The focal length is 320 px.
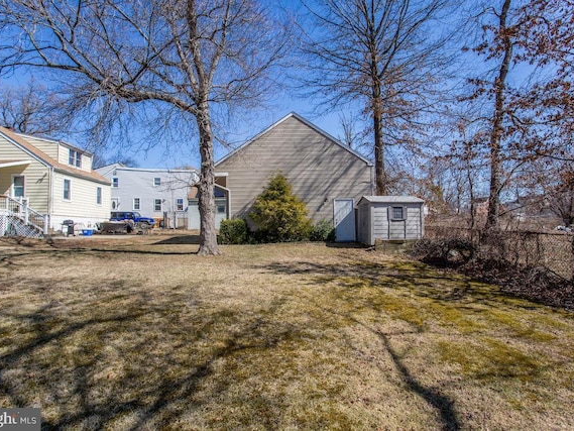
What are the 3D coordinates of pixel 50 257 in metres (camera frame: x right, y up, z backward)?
(-6.80, -1.22, -9.27)

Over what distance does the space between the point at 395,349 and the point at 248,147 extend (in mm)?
13947

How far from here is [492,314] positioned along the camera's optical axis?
4615 millimetres

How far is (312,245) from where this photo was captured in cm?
1334

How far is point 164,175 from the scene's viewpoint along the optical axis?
32100 mm

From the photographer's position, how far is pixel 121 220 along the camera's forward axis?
81.2 feet

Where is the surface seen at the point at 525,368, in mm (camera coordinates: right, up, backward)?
(2268, -1459, -2964)

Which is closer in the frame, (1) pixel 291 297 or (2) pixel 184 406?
(2) pixel 184 406

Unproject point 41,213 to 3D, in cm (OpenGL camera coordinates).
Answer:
(-1330, 11, -1748)

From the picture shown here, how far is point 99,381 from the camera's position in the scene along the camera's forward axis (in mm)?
2778

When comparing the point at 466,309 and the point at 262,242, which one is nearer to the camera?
the point at 466,309

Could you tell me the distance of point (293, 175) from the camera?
51.9 ft

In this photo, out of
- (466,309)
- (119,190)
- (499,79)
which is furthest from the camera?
(119,190)

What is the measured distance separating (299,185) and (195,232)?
13.0 m

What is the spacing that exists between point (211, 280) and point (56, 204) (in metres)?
16.5

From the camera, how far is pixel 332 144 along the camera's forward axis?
52.4ft

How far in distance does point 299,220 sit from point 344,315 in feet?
33.3

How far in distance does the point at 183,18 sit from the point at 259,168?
26.5 ft

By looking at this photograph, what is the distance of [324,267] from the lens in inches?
324

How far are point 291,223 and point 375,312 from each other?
32.7 ft

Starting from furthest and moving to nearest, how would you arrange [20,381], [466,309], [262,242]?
1. [262,242]
2. [466,309]
3. [20,381]

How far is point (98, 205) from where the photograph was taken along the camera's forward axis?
22985mm
